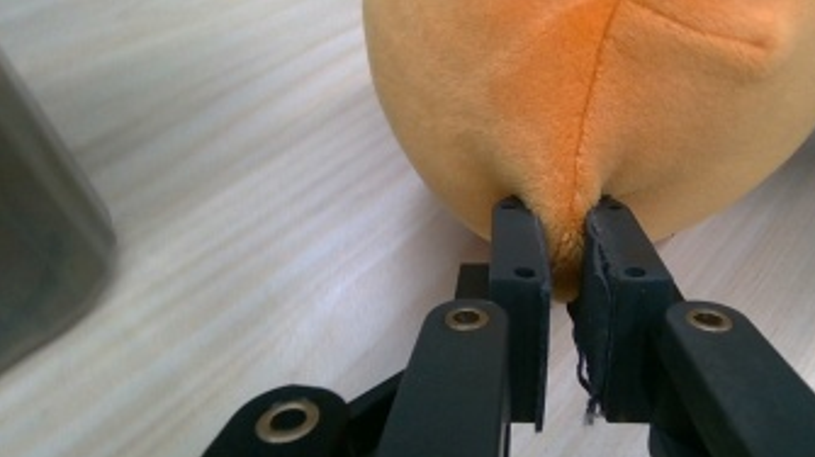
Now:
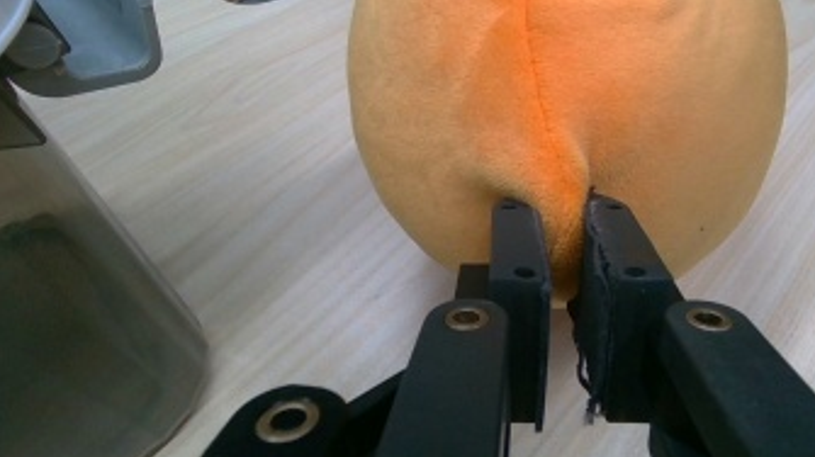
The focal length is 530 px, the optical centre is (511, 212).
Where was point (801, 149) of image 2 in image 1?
hidden
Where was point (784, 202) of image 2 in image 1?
hidden
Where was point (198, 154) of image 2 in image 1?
[133, 44]
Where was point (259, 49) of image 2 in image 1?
out of view
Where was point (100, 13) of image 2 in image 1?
out of view
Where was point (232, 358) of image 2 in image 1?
[145, 258]
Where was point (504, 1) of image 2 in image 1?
moved
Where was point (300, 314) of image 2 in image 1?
[230, 219]
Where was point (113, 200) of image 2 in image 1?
[24, 80]
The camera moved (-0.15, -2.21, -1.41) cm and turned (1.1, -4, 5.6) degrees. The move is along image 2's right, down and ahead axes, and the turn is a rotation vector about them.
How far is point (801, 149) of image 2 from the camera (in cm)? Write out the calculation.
Same point in image 1: hidden, so can't triangulate
Depth ≈ 23.4 cm
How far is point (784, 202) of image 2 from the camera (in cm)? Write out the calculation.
Same point in image 1: hidden, so can't triangulate
Depth ≈ 21.6 cm
